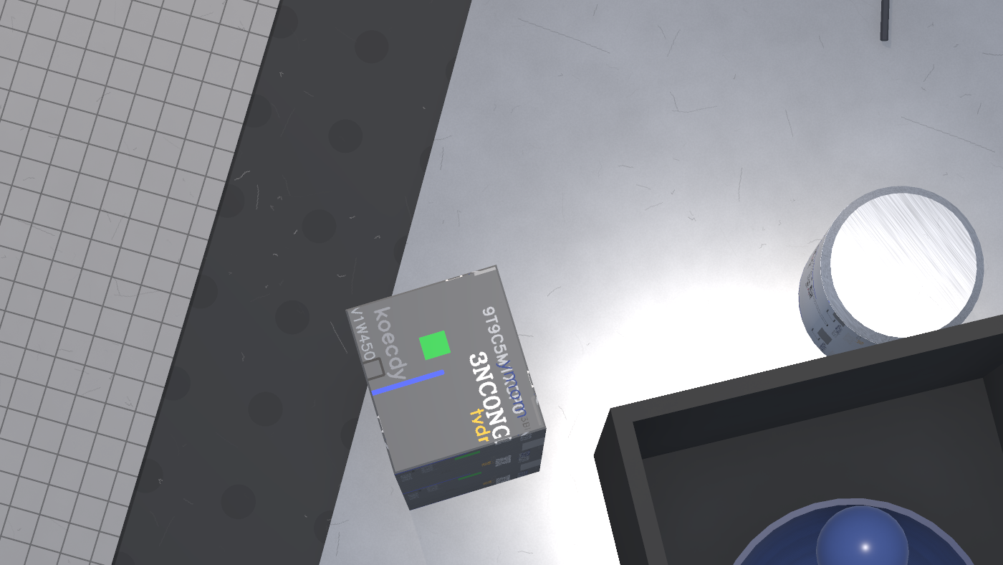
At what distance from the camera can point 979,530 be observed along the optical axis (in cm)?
142.9

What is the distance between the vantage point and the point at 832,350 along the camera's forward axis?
1.417 metres

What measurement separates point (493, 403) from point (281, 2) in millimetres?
328

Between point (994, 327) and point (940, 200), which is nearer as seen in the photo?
point (994, 327)

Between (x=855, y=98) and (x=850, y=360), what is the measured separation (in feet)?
0.891

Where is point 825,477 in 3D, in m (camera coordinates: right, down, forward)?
(0.156, 0.094, 1.433)

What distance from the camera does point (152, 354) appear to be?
2.171 meters

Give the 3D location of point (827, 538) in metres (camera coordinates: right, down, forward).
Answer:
(0.151, 0.119, 1.374)

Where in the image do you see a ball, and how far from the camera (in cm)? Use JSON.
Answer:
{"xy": [862, 538], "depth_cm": 136.4}

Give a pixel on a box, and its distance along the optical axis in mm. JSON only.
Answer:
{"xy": [450, 386], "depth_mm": 1226}

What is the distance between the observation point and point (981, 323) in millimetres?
1225

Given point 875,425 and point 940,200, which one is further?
point 875,425

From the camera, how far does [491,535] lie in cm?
143.1

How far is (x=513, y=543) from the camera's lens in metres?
1.431

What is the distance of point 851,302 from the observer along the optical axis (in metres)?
1.337

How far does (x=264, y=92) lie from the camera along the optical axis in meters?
1.464

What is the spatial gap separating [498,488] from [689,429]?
0.144 meters

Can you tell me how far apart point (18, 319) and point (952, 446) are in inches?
36.87

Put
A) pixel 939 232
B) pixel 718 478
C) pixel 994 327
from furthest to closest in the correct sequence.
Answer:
pixel 718 478
pixel 939 232
pixel 994 327
